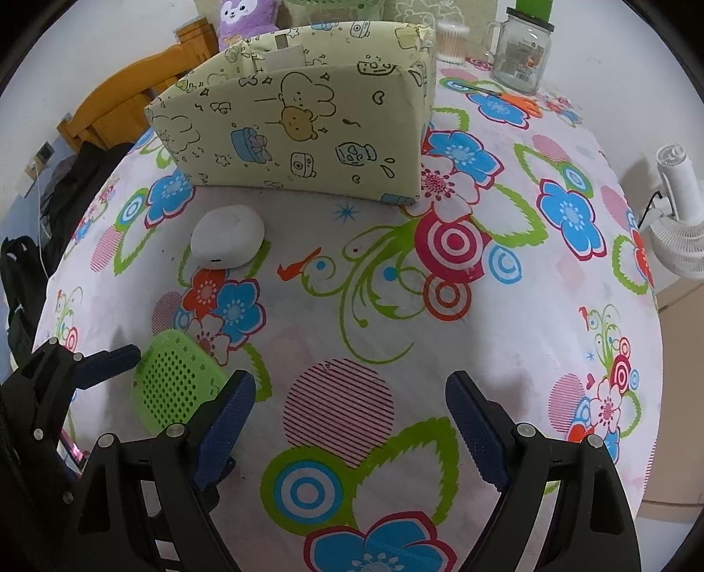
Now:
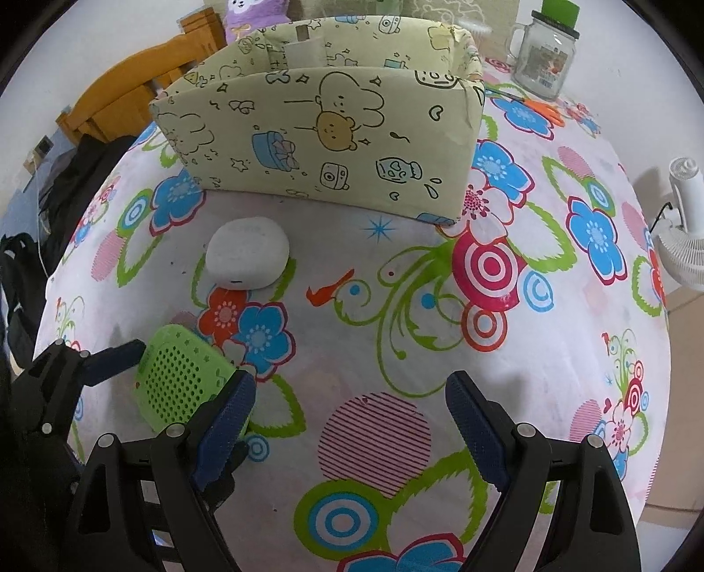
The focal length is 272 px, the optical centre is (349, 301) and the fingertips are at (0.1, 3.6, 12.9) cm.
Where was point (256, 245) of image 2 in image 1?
[234, 228]
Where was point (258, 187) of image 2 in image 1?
[240, 180]
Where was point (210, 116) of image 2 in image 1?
[196, 117]
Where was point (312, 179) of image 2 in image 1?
[284, 169]
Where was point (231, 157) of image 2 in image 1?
[215, 153]
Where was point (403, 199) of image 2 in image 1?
[364, 181]
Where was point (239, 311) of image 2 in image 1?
[218, 288]
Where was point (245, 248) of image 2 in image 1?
[224, 231]
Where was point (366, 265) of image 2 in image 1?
[332, 243]
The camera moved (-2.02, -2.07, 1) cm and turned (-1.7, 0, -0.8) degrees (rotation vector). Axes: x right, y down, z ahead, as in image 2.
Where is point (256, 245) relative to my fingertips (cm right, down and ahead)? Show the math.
Same point in image 1: (234, 228)
Lens distortion: too large to triangulate
Estimated depth ≈ 14.7 cm
Right of the camera ≈ -5.4 cm
Down from the camera ≈ -3.2 cm
Offset = (right, down, depth) − fingertips = (-5.4, -3.2, 14.7) − (0.1, 3.6, 12.9) = (-5.5, -6.8, 1.8) cm
Would the fingertips close on that exact spot? no
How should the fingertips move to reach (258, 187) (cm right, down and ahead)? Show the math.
Same point in image 1: (240, 180)
Lens distortion: too large to triangulate
Estimated depth ≈ 17.0 cm
Right of the camera ≈ -6.4 cm
Down from the camera ≈ -8.0 cm
Offset = (right, down, depth) − fingertips = (-6.4, -8.0, 17.0) − (0.1, 3.6, 12.9) = (-6.5, -11.6, 4.1) cm
Would the fingertips close on that exact spot? no
